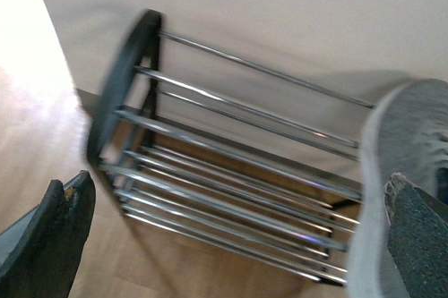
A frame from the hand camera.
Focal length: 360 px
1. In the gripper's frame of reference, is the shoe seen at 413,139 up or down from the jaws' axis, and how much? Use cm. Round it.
12 cm down
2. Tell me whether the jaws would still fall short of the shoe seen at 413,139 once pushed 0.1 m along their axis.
Yes
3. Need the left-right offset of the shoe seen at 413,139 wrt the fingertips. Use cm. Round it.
18 cm right
